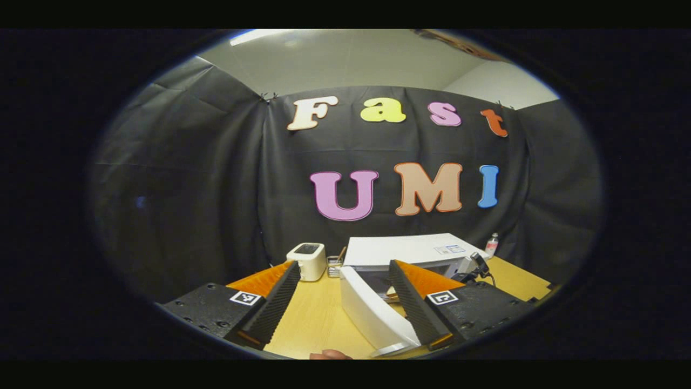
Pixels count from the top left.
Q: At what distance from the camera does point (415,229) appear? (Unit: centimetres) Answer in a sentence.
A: The estimated depth of point (415,229) from the camera is 77.7 cm.
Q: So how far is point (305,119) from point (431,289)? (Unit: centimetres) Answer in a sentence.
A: The estimated distance from point (431,289) to point (305,119) is 85.8 cm.
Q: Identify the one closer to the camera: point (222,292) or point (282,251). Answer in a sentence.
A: Checking point (222,292) against point (282,251), the one with less depth is point (222,292).
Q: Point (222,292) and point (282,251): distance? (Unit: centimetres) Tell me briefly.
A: Straight-line distance, point (222,292) to point (282,251): 82.1 cm.
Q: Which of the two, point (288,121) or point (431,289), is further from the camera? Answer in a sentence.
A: Depth comparison of point (288,121) and point (431,289): the farther is point (288,121).
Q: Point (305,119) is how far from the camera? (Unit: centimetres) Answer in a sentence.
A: Measured from the camera, point (305,119) is 73.7 cm away.
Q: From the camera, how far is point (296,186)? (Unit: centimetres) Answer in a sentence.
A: The estimated depth of point (296,186) from the camera is 77.1 cm.
